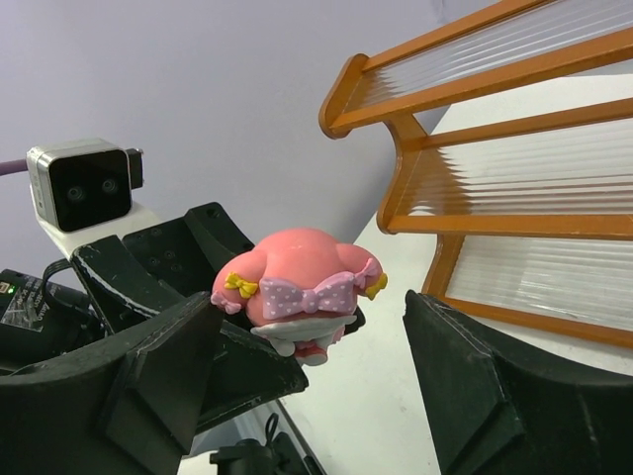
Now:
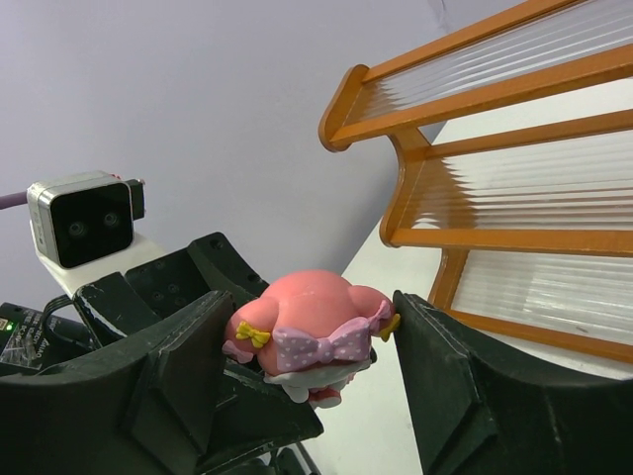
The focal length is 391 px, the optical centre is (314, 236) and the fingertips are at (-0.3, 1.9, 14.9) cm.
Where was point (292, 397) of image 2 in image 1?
[278, 350]
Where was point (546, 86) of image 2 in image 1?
[539, 72]
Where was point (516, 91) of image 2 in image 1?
[510, 77]
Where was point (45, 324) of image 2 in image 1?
[46, 288]
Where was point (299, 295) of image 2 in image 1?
[287, 249]
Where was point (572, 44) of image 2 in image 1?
[564, 32]
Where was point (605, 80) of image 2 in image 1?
[595, 66]
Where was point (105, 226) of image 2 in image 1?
[103, 192]
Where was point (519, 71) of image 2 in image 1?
[513, 59]
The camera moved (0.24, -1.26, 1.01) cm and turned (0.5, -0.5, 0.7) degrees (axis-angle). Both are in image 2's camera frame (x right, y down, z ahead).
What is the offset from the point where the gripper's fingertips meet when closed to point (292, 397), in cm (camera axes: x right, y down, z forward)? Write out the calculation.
In image 1: (278, 350)
Lens distortion: small
Corrected for the turn = (278, 350) rotated by (-0.5, 0.5, -0.7) degrees = (283, 354)
Shift in y = 354 - 397 = -43 px
Pixels from centre = 354 - 236 = 118 px
Depth = (focal length · move down - pixels from centre · move ahead) / shift = (391 · (-1.26) - 118 · 1.01) / (-43) = (-492.66 - 119.18) / (-43) = -611.84 / (-43) = 14.2 cm
Right of the camera = (x - centre x) · depth / focal length = (292 - 314) · 14.2 / 391 = -0.8 cm
Down from the camera = (y - centre y) · depth / focal length = (397 - 236) · 14.2 / 391 = 5.8 cm
Offset = (right, down, depth) - fingertips = (-0.8, 5.8, 14.2) - (-0.3, 1.9, 14.9) = (-0.5, 3.9, -0.7) cm
Would the fingertips close on that exact spot? no
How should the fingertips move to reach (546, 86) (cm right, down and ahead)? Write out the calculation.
In image 1: (539, 72)
Lens distortion: small
Corrected for the turn = (539, 72) rotated by (-0.5, 0.5, -0.7) degrees = (541, 72)
Shift in y = 72 - 86 = -14 px
Pixels from centre = 72 - 236 = -164 px
Depth = (focal length · move down - pixels from centre · move ahead) / shift = (391 · (-1.26) - (-164) · 1.01) / (-14) = (-492.66 - (-165.64)) / (-14) = -327.02 / (-14) = 23.4 cm
Right of the camera ≈ 14.1 cm
Down from the camera ≈ -9.1 cm
Offset = (right, down, depth) - fingertips = (14.1, -9.1, 23.4) - (-0.3, 1.9, 14.9) = (14.4, -11.0, 8.5) cm
Would the fingertips close on that exact spot? no
